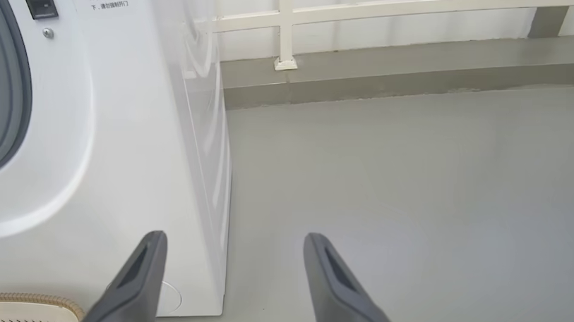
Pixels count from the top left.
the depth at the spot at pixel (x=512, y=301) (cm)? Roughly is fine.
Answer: 55cm
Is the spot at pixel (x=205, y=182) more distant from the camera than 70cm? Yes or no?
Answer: no
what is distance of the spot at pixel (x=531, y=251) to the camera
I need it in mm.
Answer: 634mm
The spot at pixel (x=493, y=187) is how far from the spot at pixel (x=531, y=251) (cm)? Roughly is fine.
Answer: 17cm
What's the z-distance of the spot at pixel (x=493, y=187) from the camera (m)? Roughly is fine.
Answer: 0.77m
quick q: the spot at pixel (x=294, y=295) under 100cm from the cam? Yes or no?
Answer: yes
